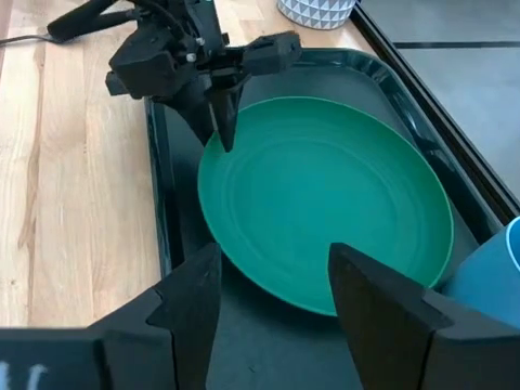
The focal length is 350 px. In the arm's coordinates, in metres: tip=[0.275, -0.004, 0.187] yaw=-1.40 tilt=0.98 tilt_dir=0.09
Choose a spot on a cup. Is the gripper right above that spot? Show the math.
Cup: pixel (518, 280)
Spot straight below the gripper: (224, 368)
Offset right in the picture ~ 0.204 m
Offset up in the picture ~ 0.048 m
Picture right, in the arm's axes = (cos(yaw), sin(yaw)) = (cos(-1.40), sin(-1.40)) = (0.170, -0.985)
Picture up, in the arm's axes = (-sin(yaw), cos(yaw)) = (0.985, 0.170)
Move = offset right * picture right + offset up * picture up = 0.204 * (0.170, -0.985) + 0.048 * (0.985, 0.170) = (0.082, -0.193) m
New position = tip + move = (0.275, -0.004) + (0.082, -0.193) = (0.357, -0.197) m
Distance to move = sqrt(0.082**2 + (-0.193)**2) = 0.210 m
Lined up (within 0.02 m)? 0.210 >= 0.02, so no
